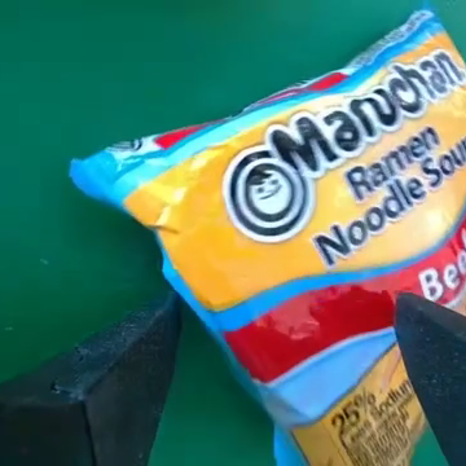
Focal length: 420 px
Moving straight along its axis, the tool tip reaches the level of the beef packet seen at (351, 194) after 0.9 centimeters.
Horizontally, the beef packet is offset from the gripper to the right.
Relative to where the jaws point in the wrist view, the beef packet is 2.9 centimeters up.
